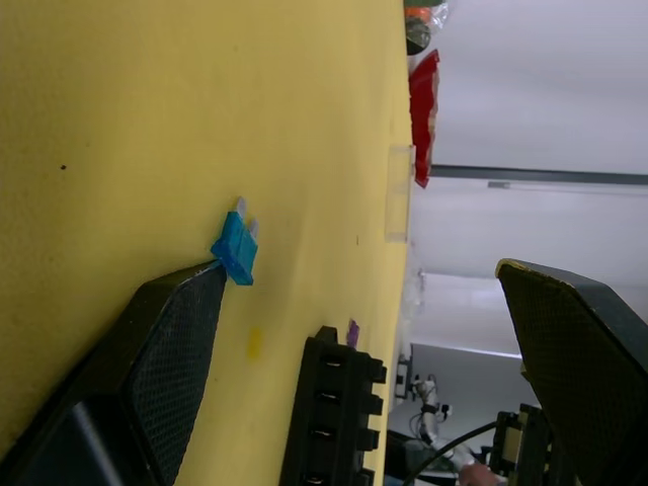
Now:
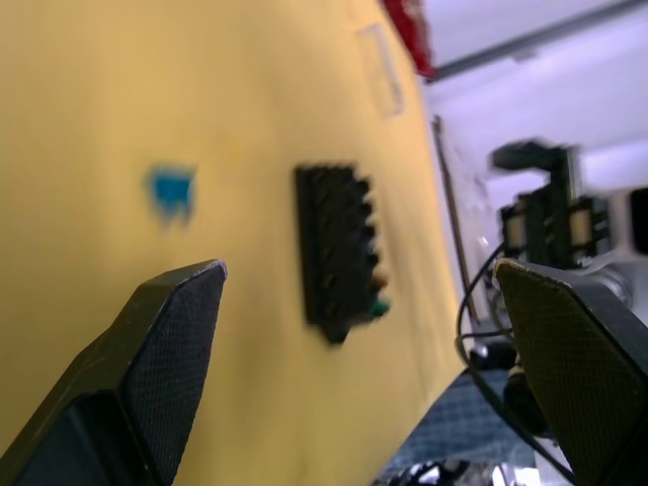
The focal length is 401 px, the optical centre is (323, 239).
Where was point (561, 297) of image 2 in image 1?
on the gripper
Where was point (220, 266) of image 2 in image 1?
on the gripper
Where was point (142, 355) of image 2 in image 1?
on the gripper
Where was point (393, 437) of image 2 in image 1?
out of view
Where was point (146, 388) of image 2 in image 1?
on the gripper
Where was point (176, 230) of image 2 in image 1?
out of view
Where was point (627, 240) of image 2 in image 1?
out of view
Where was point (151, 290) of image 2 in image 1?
on the gripper
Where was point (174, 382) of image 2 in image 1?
on the gripper
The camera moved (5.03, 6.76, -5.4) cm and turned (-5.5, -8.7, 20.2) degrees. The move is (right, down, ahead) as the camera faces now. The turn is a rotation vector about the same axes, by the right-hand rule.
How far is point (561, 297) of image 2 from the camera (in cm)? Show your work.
Match in image 1: it moves with the camera, so can't triangulate
Depth ≈ 7.3 cm
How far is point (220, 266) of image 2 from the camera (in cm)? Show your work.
Match in image 1: it moves with the camera, so can't triangulate
Depth ≈ 9.8 cm
